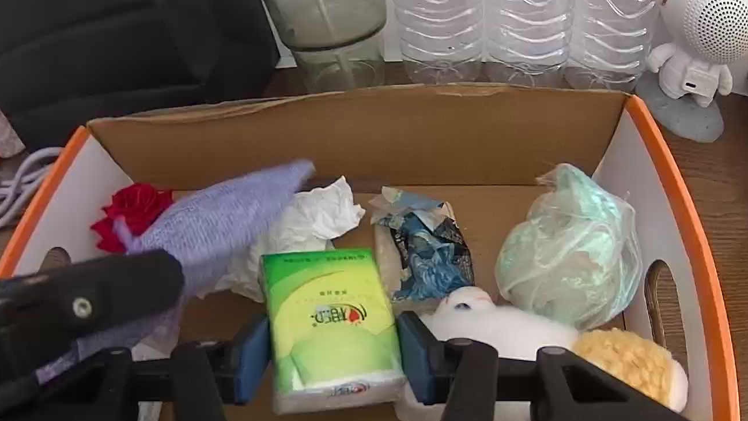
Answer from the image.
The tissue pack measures 1.5 in across.
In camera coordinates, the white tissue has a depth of 8.4 in.
